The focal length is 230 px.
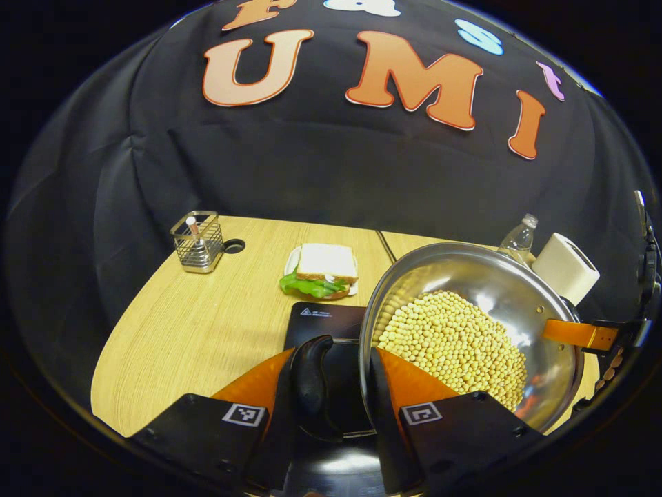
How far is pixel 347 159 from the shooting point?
1.701ft

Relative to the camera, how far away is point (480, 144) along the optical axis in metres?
0.434

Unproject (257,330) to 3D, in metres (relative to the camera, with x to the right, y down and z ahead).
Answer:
(-0.108, 0.136, 0.290)

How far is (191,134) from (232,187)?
23.2cm

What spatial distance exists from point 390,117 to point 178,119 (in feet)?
1.908

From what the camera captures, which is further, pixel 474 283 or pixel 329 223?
pixel 329 223

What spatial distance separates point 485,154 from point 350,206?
44.2 centimetres

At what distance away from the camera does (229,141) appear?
0.482 m

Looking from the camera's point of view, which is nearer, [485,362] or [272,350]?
[485,362]

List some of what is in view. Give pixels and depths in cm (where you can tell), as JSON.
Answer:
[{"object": "steel pot", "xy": [483, 286], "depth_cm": 22.9}, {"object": "black induction cooktop", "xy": [323, 319], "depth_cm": 27.6}, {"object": "wire holder", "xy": [197, 241]}, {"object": "plate", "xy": [292, 261]}]

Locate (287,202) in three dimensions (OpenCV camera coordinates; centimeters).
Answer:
(-12.3, -14.9, 60.9)

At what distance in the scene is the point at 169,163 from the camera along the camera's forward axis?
49.1 cm

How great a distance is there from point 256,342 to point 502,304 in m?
0.340

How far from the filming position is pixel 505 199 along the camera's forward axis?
54.5 cm

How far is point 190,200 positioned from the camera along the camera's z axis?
23.57 inches

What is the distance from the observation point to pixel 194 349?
0.236 m

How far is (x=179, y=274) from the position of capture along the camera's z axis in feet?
1.160

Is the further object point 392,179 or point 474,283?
point 392,179
